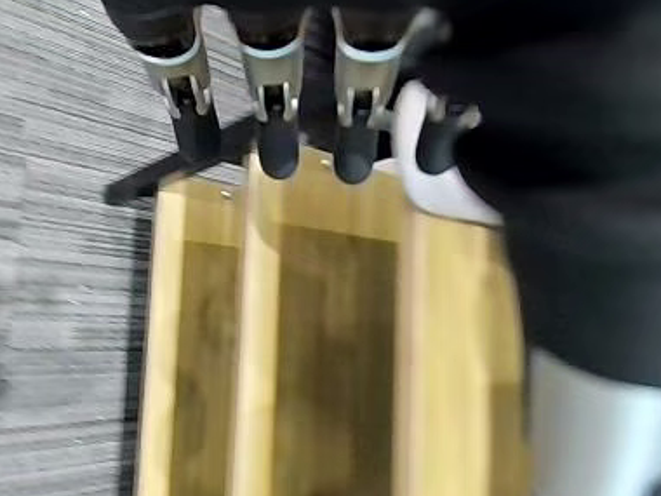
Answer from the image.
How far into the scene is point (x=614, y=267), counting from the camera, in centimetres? 6.5 centimetres
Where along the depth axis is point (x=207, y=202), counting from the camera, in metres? 0.663 metres
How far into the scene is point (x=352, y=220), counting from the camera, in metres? 0.563 metres
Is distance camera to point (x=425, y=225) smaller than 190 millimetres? No
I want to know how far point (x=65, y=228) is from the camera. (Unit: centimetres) 66.0 centimetres
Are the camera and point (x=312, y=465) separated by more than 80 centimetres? No
